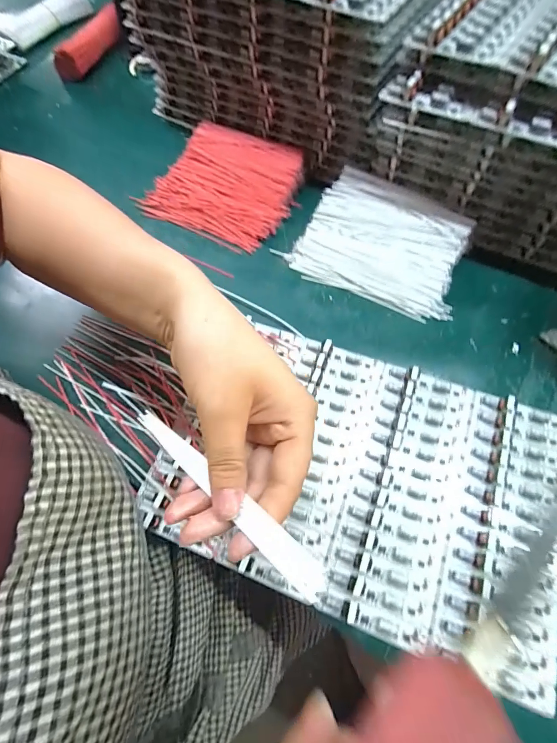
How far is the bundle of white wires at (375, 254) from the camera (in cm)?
35.5
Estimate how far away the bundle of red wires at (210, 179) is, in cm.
41.0
